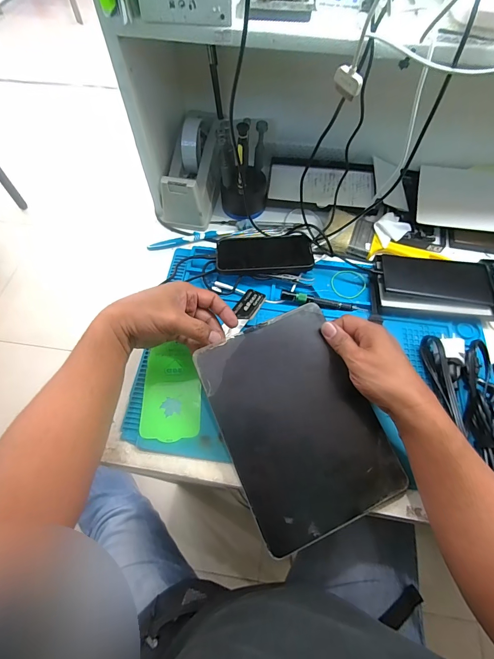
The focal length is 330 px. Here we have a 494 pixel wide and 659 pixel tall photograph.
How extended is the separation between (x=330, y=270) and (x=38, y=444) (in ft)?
1.465

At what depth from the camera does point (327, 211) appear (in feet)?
1.898

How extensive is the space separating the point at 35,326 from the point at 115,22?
1583mm

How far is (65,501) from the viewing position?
30.1 cm

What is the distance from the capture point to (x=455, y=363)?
42.9 centimetres

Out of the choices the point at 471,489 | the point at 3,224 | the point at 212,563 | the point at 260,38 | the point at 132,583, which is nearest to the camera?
the point at 471,489

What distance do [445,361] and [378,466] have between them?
0.160m

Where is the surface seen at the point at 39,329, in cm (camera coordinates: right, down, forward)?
(-103.7, -0.1, 162.5)

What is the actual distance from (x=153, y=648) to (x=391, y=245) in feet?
2.141

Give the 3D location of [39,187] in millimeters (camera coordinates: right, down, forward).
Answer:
(-1071, -730, 1676)

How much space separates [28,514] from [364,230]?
1.872 feet

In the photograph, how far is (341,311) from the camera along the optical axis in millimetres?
483

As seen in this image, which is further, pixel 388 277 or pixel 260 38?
pixel 388 277

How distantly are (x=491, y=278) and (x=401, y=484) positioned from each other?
34.9 cm

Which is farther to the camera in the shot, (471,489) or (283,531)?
(283,531)

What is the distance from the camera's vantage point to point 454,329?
47.7cm

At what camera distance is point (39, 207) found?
1699 mm

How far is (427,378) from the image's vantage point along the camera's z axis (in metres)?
0.442

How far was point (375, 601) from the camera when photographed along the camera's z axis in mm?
451

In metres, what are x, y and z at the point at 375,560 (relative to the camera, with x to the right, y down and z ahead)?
(0.189, 0.339, 0.479)

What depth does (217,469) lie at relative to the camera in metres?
0.394

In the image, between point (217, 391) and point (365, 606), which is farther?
point (365, 606)

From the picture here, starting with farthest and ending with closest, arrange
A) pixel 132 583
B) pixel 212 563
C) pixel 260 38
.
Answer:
pixel 212 563
pixel 132 583
pixel 260 38
